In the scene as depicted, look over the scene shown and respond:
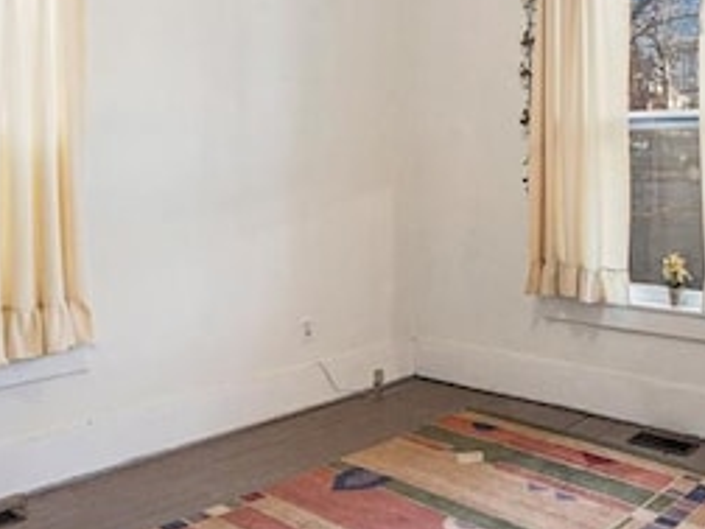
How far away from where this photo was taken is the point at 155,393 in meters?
3.73

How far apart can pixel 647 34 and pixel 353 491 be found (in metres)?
2.33

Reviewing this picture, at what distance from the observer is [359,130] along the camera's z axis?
14.1 feet

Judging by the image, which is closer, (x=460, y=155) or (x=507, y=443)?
(x=507, y=443)

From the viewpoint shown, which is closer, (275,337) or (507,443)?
(507,443)

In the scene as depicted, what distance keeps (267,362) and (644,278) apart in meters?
1.89

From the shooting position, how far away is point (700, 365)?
3240 millimetres

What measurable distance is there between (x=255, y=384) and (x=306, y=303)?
0.46m

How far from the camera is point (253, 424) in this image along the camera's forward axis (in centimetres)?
399

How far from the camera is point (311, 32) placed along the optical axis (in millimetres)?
4039

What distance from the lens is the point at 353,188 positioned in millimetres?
4325

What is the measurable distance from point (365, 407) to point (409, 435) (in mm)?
501

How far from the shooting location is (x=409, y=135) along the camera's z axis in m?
4.47

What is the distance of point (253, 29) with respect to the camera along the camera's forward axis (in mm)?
3831

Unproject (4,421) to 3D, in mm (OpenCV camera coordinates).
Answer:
(-1254, 551, 3378)

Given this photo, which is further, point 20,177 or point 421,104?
point 421,104

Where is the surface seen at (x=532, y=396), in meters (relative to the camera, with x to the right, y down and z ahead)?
(0.94, 0.66, 3.95)

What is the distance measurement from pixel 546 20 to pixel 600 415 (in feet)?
6.36

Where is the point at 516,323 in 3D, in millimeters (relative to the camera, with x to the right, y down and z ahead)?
(875, 301, 4020)

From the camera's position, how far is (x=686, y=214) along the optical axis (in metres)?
3.33

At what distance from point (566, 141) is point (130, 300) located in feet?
6.76
